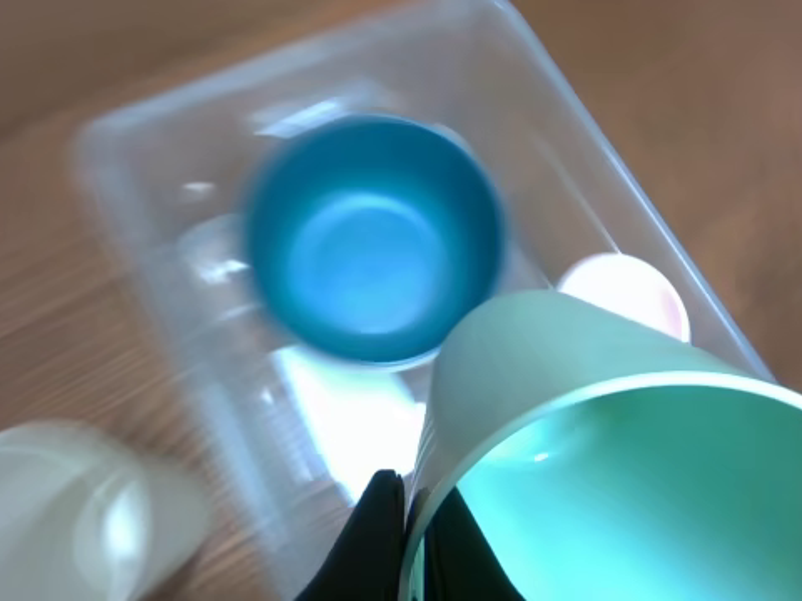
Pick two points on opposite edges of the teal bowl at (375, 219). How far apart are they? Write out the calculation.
True span ≈ 16.3 cm
Edge pixels: (283, 323), (459, 148)
Span in the image = √((459 − 283)² + (323 − 148)²) = 248 px
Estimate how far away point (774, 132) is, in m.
0.52
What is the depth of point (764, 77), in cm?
53.6
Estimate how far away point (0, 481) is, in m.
0.23
